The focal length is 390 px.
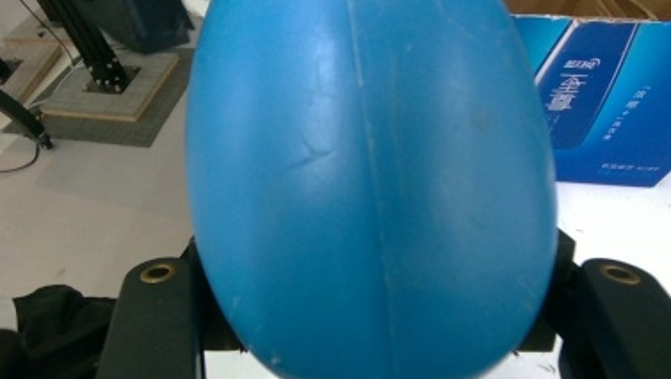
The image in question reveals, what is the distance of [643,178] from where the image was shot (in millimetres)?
352

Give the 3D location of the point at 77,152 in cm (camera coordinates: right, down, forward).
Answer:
(-89.3, -13.0, 130.9)

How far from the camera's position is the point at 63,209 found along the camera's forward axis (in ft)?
3.82

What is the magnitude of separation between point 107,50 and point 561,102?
159.6 centimetres

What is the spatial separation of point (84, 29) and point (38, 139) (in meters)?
0.42

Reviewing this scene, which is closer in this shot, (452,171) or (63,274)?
(452,171)

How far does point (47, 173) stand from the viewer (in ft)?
4.11

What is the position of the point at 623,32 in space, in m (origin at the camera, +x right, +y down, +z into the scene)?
(0.182, -0.099, 0.245)

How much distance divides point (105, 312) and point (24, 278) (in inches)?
33.50

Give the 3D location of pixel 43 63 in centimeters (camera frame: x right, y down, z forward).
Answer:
(-124.0, -53.7, 159.1)

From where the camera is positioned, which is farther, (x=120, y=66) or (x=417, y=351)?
(x=120, y=66)

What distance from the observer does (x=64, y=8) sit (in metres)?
1.25

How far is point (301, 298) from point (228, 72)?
0.04 meters

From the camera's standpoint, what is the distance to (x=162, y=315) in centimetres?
6.2

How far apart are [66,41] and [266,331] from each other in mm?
2129

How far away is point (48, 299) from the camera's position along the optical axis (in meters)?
0.41

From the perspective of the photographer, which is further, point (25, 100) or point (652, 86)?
point (25, 100)

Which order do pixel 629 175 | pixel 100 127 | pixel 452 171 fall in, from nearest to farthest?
pixel 452 171, pixel 629 175, pixel 100 127

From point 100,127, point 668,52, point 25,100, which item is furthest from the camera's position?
point 25,100

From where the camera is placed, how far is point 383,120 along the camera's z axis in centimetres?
5.5

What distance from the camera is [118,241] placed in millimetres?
1092

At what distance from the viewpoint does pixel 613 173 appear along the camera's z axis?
0.35 meters

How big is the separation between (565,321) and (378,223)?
46 mm
